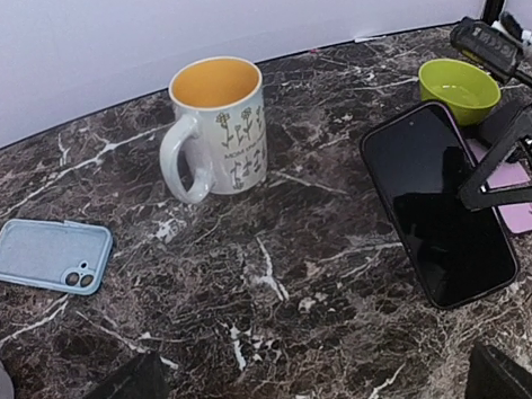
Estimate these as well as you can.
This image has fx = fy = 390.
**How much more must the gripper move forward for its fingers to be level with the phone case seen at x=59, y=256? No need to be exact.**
Only counting the approach direction, the phone case seen at x=59, y=256 is forward of the fingertip plane by 21 cm.

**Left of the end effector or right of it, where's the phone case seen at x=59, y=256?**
The phone case seen at x=59, y=256 is positioned to the gripper's left.

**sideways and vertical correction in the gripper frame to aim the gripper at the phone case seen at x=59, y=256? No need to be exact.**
To center the phone case seen at x=59, y=256 on the tool axis, the gripper moves 26 cm to the left and 13 cm down.

